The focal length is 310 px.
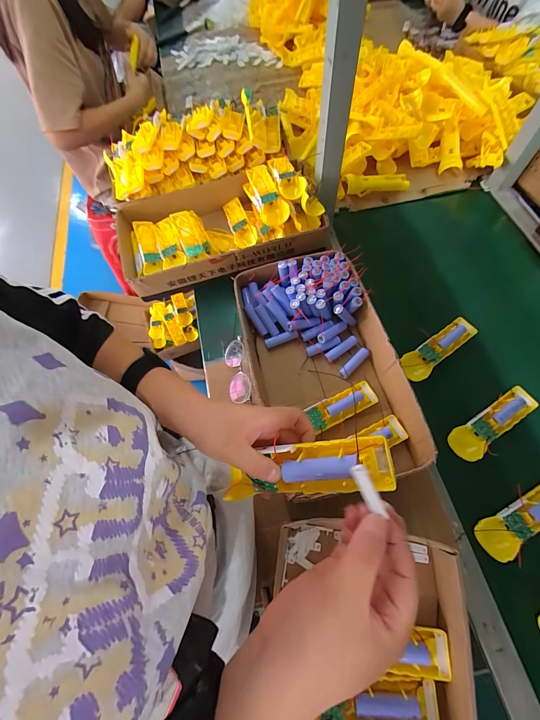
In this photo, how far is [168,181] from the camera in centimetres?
70.8

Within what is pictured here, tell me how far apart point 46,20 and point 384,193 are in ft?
2.74

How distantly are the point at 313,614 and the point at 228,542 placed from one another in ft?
0.54

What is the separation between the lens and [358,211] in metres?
0.74

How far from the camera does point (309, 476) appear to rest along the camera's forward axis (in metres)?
0.26

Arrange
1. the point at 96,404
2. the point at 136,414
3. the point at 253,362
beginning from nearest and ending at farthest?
the point at 96,404 → the point at 136,414 → the point at 253,362

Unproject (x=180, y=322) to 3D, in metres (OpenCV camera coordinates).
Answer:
(-0.310, -0.130, 1.061)

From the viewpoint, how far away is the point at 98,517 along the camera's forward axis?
6.95 inches

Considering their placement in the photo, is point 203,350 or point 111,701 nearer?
point 111,701

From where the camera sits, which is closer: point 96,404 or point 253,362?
point 96,404

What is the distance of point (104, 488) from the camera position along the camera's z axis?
0.18 m

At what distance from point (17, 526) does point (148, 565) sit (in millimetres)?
91

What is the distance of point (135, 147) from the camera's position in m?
0.64

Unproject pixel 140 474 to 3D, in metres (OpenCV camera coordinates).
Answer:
(-0.087, 0.077, 0.207)

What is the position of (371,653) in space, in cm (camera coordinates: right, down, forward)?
(5.6, 16.1, 16.8)

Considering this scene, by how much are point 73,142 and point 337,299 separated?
831 mm

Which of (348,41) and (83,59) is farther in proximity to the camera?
(83,59)

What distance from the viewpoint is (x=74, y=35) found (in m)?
0.72

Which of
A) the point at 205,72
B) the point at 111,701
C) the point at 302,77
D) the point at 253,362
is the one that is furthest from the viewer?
the point at 205,72

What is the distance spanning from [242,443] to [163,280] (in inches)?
17.83

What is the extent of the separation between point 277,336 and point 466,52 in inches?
41.97

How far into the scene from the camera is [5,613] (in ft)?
0.42

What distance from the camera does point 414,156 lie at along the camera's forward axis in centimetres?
74.6
